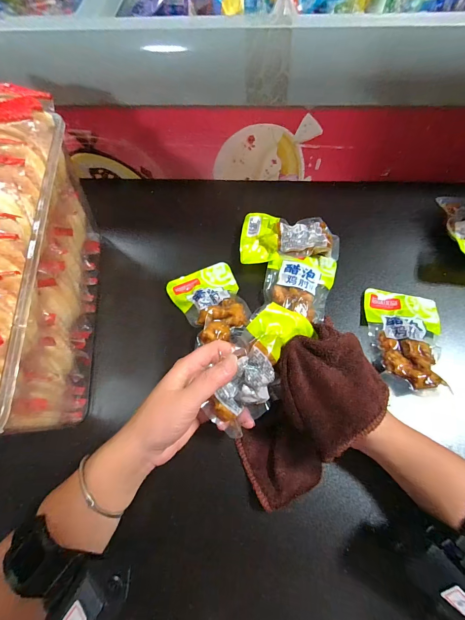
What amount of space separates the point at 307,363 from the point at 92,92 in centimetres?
38.7

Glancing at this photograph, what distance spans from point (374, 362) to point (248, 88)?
32.3 cm

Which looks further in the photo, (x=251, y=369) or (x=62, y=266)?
(x=62, y=266)

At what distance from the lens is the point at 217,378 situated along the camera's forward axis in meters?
0.235

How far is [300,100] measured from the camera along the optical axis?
0.332 meters

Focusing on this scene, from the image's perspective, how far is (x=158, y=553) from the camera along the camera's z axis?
34.5 cm

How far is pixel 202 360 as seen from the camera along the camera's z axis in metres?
0.263

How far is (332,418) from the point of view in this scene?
23.5 cm

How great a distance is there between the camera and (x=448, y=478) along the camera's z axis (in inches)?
8.72

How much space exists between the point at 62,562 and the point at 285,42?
478 millimetres

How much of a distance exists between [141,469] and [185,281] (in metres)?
0.211

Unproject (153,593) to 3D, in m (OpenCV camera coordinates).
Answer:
(-0.088, 0.317, 0.329)

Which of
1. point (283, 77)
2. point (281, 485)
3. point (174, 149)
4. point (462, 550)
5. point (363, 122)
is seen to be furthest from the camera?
point (174, 149)

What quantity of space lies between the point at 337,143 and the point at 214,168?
169 millimetres

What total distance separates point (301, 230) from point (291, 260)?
41mm

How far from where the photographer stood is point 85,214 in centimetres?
36.9

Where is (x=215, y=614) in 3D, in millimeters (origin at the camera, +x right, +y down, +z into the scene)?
(-18, 326, 314)

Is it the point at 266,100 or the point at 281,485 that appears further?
the point at 266,100

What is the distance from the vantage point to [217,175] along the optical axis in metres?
0.438

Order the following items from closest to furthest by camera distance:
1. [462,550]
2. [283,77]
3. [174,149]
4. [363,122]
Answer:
[462,550] → [283,77] → [363,122] → [174,149]

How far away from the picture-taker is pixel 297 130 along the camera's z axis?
36.9 cm

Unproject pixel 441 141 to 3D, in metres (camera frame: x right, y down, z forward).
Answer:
(0.270, -0.218, 0.379)
